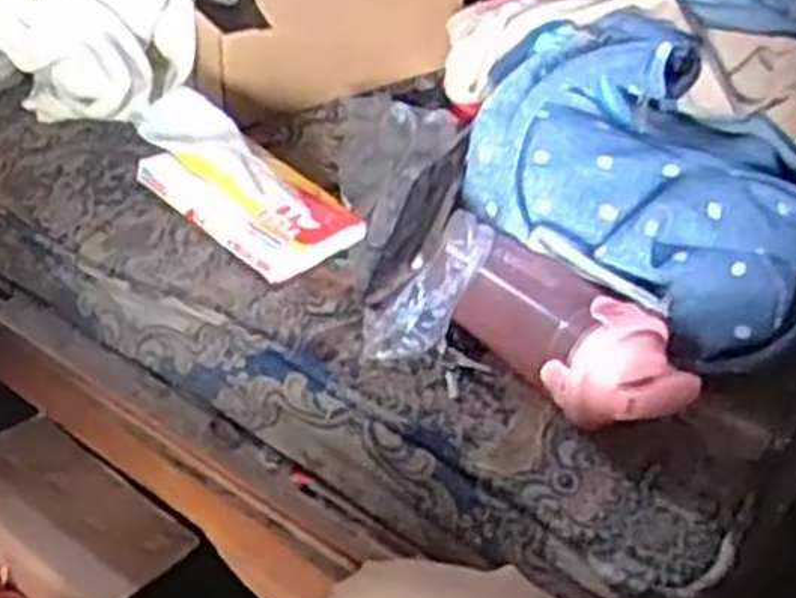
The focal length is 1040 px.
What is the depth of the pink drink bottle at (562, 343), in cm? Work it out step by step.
Endpoints: (466, 288), (686, 408)
Actual size ≈ 17.1 cm
Size in the image = √((686 − 466)² + (408 − 288)²) = 251 px
Depth = focal length × actual size / size in the image = 1040 × 17.1 / 251 = 70.9 cm
